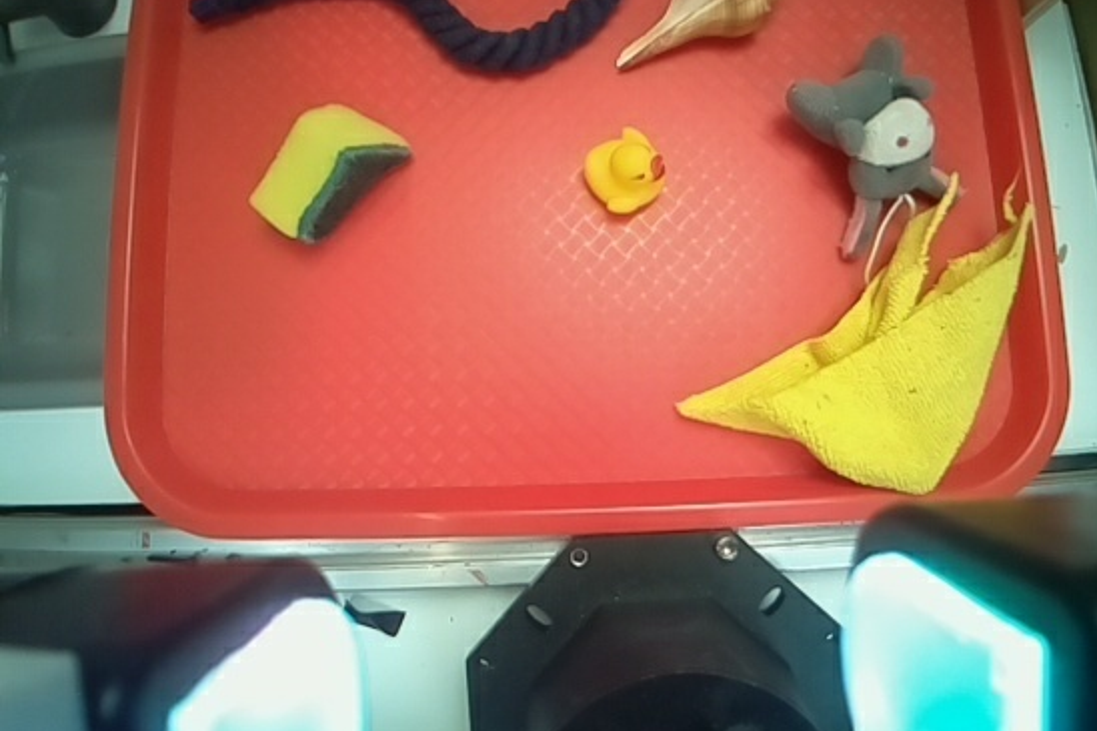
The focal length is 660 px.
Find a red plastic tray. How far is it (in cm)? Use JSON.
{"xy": [503, 445], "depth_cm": 27.8}
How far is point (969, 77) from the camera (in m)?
0.305
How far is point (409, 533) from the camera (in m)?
0.258
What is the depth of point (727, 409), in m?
0.273
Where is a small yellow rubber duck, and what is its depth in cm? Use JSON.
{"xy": [623, 171], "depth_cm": 27.3}
